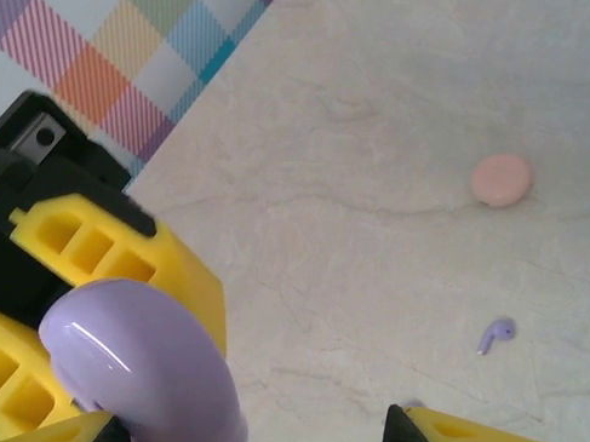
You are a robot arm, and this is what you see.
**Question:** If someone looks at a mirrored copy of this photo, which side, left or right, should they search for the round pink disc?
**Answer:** left

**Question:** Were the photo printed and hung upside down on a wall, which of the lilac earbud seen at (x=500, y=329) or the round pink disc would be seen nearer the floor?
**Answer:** the round pink disc

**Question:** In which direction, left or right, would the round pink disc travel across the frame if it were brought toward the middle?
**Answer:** left

